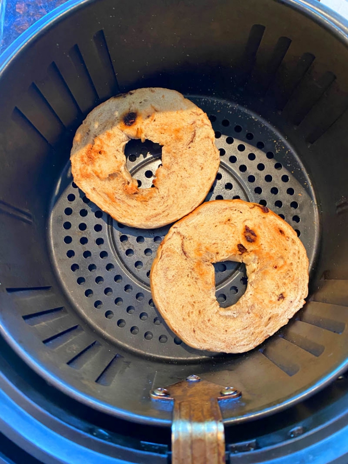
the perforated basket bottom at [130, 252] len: 0.17 m
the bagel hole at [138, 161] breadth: 0.02 m
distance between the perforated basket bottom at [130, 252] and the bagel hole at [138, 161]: 0.06 m
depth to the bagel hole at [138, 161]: 0.27 m
